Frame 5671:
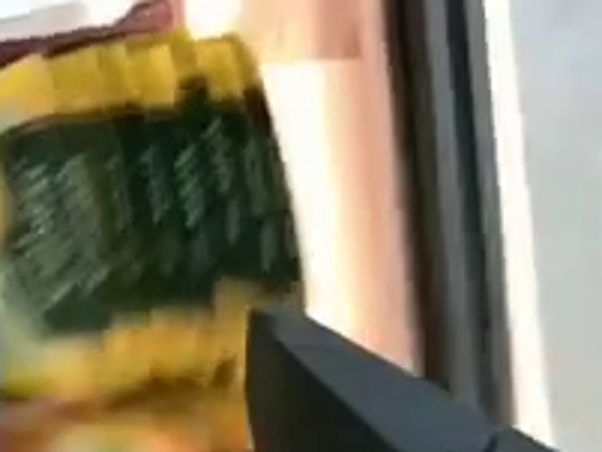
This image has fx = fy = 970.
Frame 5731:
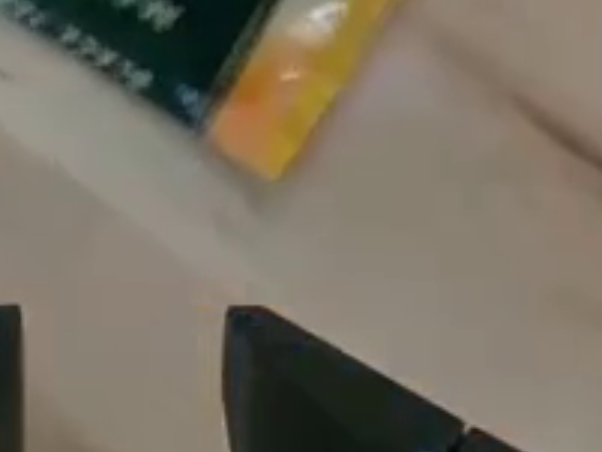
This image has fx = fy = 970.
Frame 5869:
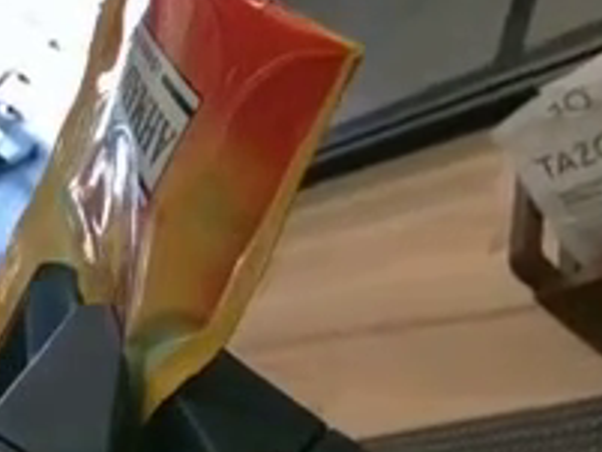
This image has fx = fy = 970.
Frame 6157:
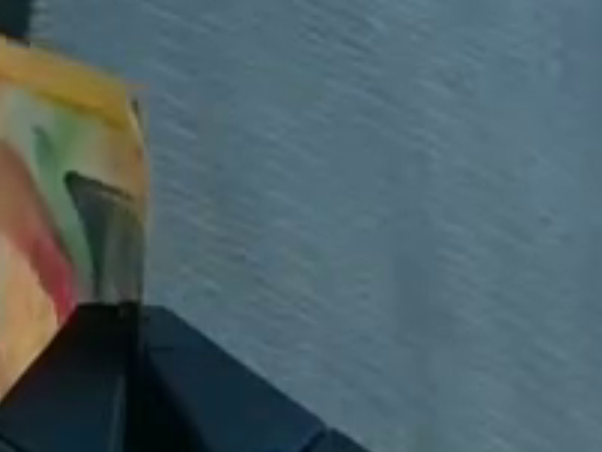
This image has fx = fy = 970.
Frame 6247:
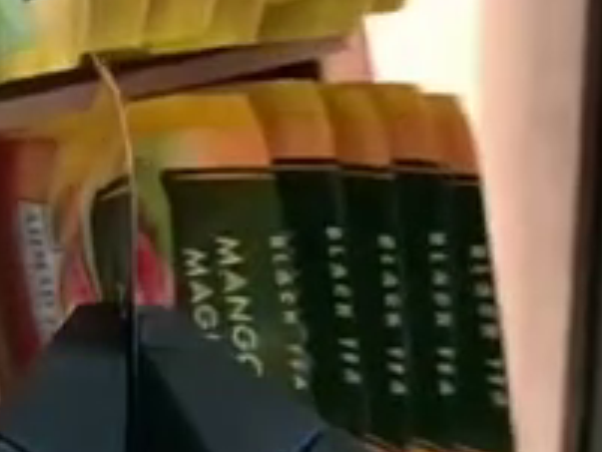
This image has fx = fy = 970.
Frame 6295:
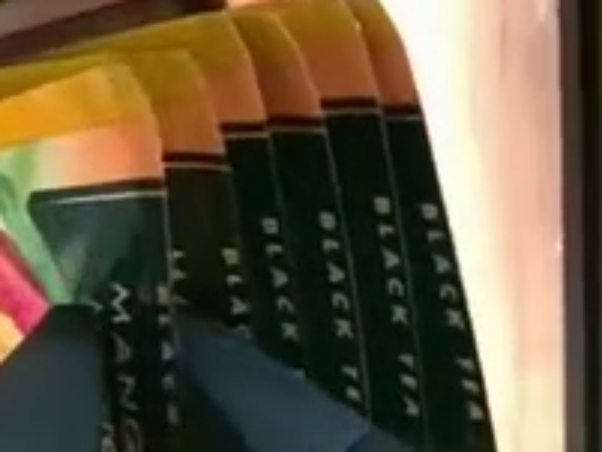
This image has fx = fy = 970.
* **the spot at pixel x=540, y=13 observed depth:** 187 millimeters
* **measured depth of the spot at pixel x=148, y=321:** 98 millimeters
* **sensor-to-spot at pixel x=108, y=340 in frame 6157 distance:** 94 millimeters
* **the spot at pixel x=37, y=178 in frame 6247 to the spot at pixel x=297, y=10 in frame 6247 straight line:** 53 millimeters
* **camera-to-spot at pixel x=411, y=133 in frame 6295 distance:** 103 millimeters
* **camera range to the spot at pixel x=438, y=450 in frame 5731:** 77 millimeters
